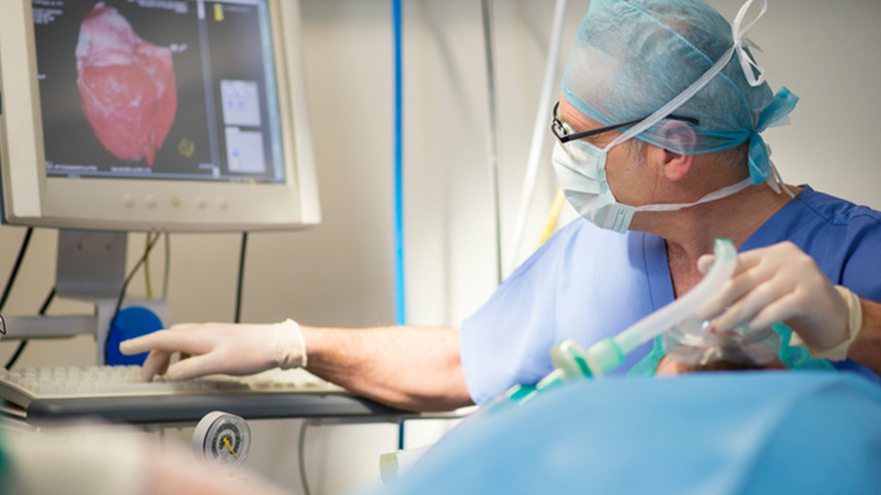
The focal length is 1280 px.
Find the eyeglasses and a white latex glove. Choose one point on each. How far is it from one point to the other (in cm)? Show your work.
Eyeglasses: at (573, 136), depth ≈ 139.2 cm
White latex glove: at (220, 349), depth ≈ 145.1 cm
Difference in the image plane ≈ 45.8 cm
Depth difference = 145.1 - 139.2 = 5.9 cm
Straight-line distance = √(difference in the image plane² + depth difference²) = √(45.8² + 5.9²) = 46.2 cm
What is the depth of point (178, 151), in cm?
161.7
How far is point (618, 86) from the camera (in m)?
1.354
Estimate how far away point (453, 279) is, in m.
1.939
